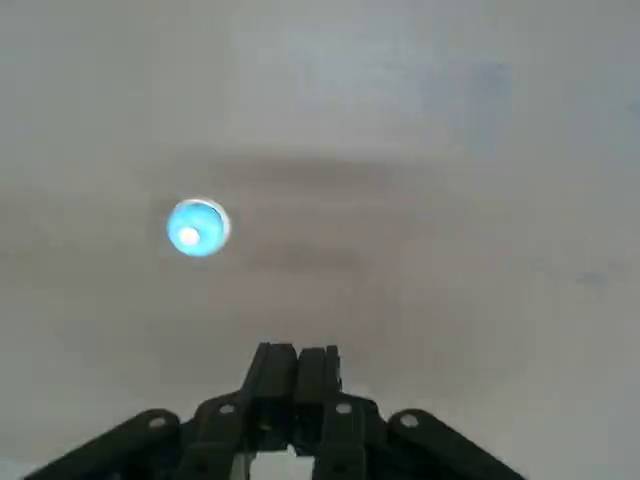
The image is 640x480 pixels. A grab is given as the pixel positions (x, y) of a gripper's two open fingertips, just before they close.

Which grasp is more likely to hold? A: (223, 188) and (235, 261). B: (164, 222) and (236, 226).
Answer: B

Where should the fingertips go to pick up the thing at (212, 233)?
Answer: [[172, 199], [227, 252]]

